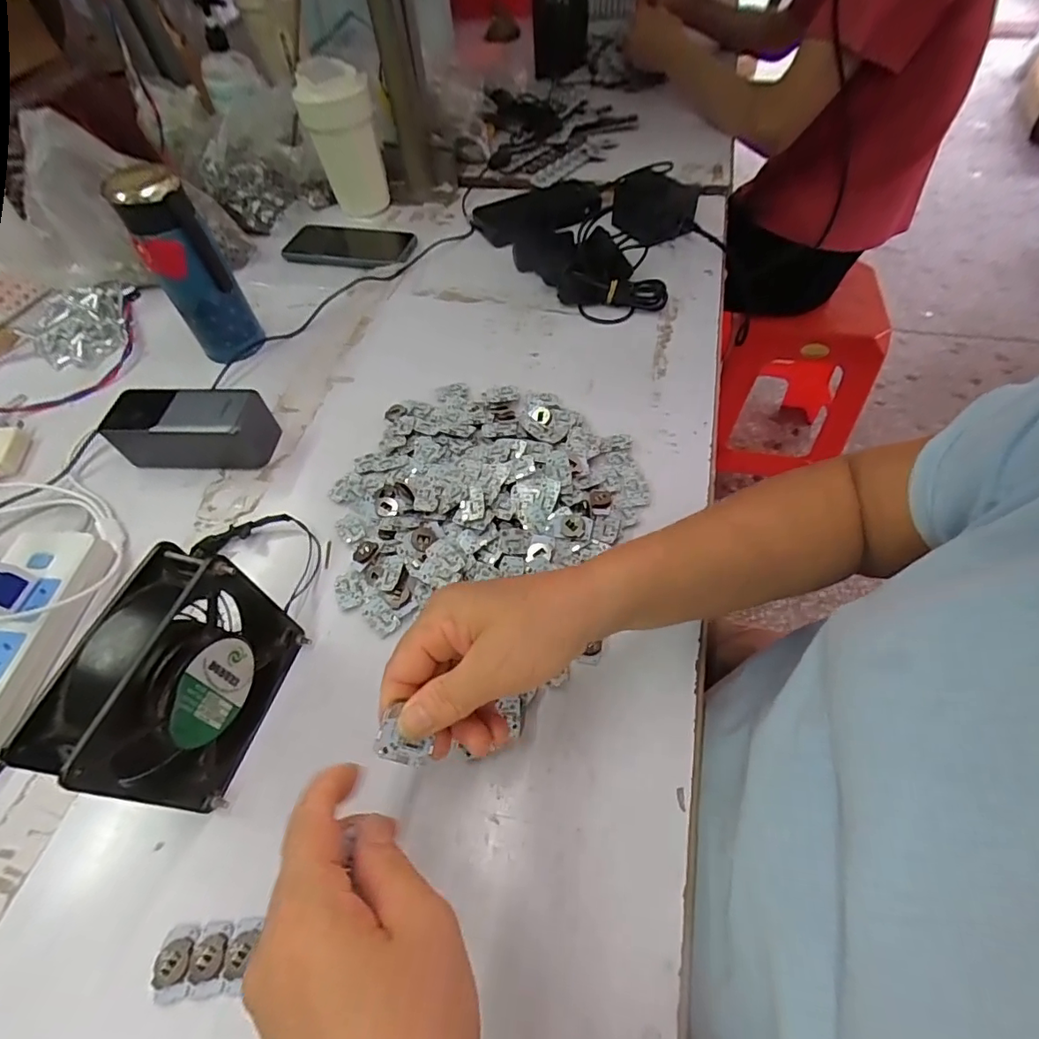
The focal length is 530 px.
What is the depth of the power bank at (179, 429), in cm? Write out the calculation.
Edges: (98, 429), (281, 429)
Physical size ~ 16.2 cm
Size in pixels = 281 - 98 = 183 px
Distance from the camera = focal length * physical size / size in pixels = 530 * 16.2 / 183 = 46.9 cm
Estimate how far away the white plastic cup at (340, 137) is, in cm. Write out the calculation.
Edges: (324, 56), (357, 218)
Physical size ~ 20.9 cm
Size in pixels = sqrt((357 - 324)**2 + (218 - 56)**2) = 165 px
Distance from the camera = focal length * physical size / size in pixels = 530 * 20.9 / 165 = 67.1 cm
